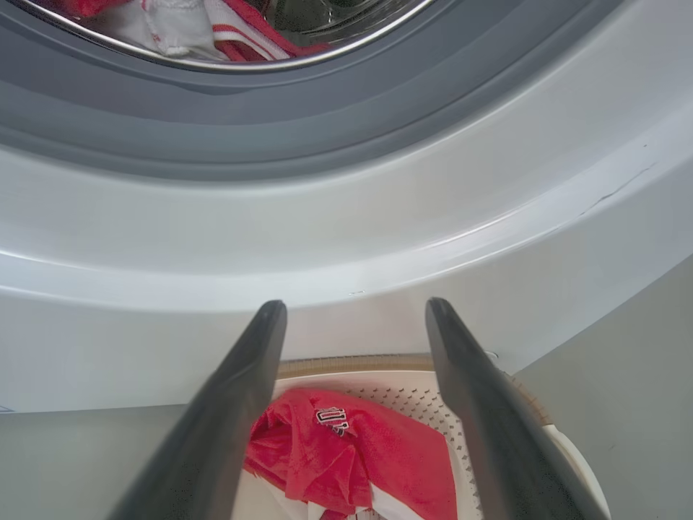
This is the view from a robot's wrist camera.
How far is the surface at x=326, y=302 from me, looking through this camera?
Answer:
In camera coordinates, the surface at x=326, y=302 has a depth of 239 mm.
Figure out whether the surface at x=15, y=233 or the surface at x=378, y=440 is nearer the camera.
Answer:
Between the surface at x=378, y=440 and the surface at x=15, y=233, the lens is nearest to the surface at x=15, y=233.
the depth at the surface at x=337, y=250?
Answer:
The camera is separated from the surface at x=337, y=250 by 214 mm.
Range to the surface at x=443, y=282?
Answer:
In this image, the depth of the surface at x=443, y=282 is roughly 214 mm.
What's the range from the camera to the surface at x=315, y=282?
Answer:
Along the camera's viewing axis, the surface at x=315, y=282 is 224 mm out.
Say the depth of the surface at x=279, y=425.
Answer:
Along the camera's viewing axis, the surface at x=279, y=425 is 270 mm out.
